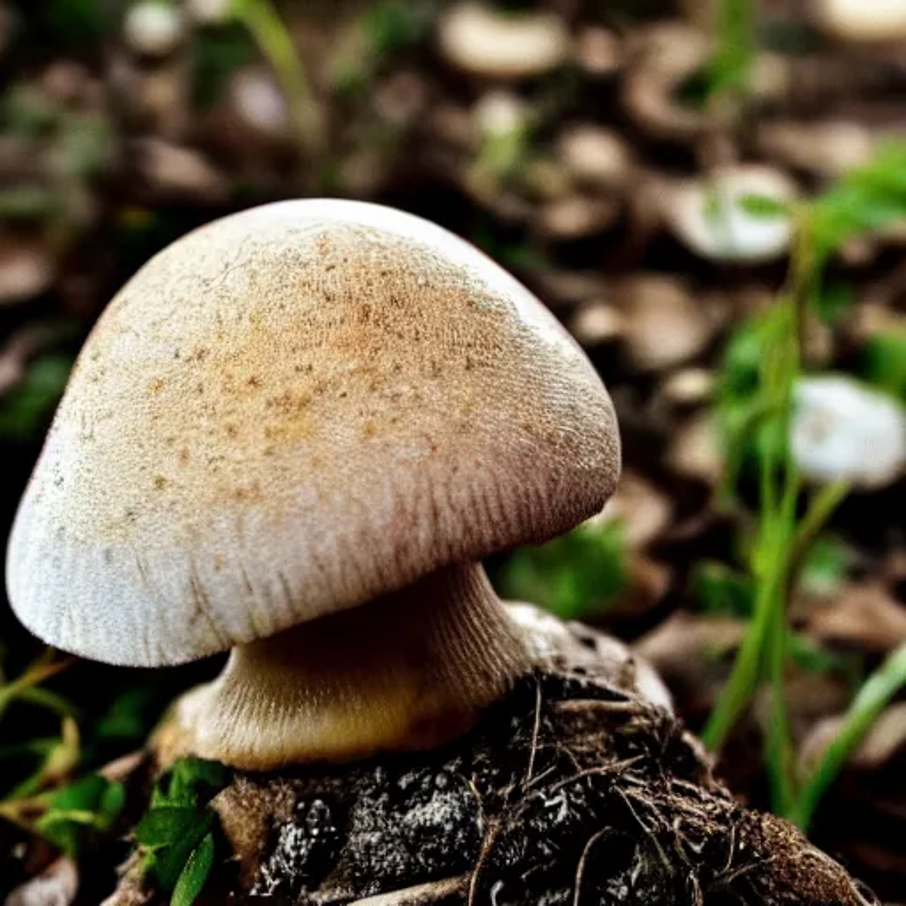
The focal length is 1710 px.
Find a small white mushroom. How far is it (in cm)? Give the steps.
Location: (310, 482)
Endpoints: (92, 657), (538, 301)
Apparent span = sqrt((538 - 92)^2 + (657 - 301)^2) = 571 px
Actual span: about 5.1 cm
Distance from the camera = focal length * actual span / apparent span = 1710 * 5.1 / 571 = 15.3 cm
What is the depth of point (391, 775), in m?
0.161
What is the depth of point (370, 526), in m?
0.144
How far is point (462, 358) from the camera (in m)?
0.153
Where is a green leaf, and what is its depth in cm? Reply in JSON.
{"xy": [80, 813], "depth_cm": 17.8}
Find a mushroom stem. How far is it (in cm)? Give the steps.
Location: (356, 680)
Endpoints: (158, 744), (515, 627)
Apparent span = sqrt((515 - 158)^2 + (744 - 627)^2) = 376 px
Actual span: about 3.6 cm
Distance from the camera = focal length * actual span / apparent span = 1710 * 3.6 / 376 = 16.4 cm
